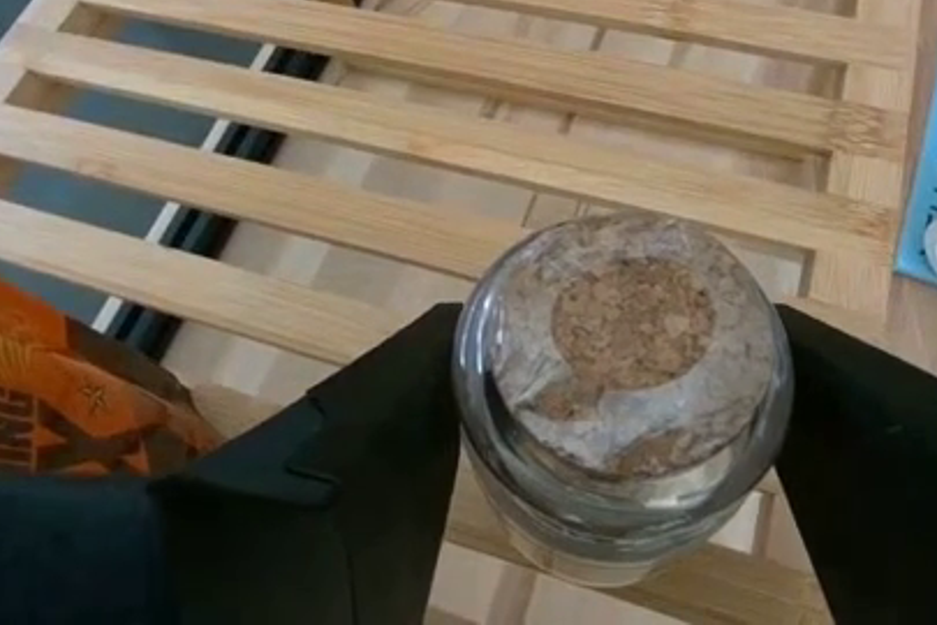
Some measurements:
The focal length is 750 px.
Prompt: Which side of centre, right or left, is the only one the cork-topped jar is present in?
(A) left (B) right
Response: B

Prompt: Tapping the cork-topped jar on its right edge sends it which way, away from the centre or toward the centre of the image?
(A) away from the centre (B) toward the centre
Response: B

